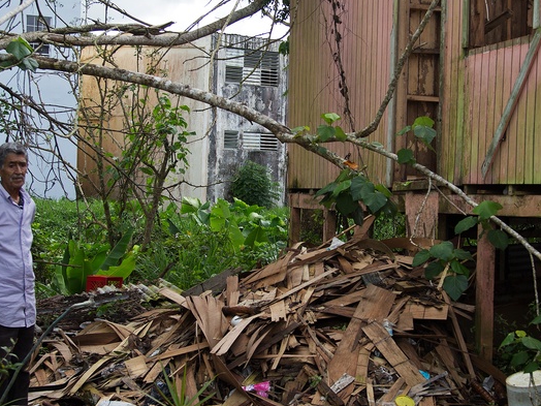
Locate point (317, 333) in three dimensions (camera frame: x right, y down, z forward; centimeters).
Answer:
(43, 117, 771)

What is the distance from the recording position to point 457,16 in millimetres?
8314

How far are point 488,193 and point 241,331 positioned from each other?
2.72 m

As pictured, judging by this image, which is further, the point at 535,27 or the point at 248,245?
the point at 248,245

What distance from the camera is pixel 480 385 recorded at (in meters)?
7.45

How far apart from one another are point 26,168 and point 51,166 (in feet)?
6.76

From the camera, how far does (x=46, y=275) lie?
1149 cm

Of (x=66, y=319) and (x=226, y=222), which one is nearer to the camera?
(x=66, y=319)

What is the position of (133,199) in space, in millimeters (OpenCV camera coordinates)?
(-2606, -69, 16486)

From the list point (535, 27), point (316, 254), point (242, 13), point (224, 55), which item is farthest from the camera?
point (224, 55)

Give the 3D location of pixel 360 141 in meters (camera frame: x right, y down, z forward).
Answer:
(0.84, -0.58, 7.83)

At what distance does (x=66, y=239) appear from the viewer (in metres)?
15.6

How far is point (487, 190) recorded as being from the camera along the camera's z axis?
26.8 feet

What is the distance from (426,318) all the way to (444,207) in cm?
138

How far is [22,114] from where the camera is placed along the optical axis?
817cm

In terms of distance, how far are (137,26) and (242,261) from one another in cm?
366

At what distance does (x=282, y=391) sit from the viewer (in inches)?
285

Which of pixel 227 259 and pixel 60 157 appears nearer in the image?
pixel 60 157

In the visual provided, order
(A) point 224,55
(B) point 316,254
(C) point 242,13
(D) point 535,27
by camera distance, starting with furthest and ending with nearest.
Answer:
(A) point 224,55, (C) point 242,13, (B) point 316,254, (D) point 535,27

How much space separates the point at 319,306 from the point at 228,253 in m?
4.31

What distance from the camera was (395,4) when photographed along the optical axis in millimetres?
9170

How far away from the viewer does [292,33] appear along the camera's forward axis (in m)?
11.8

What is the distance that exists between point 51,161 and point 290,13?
15.1 feet
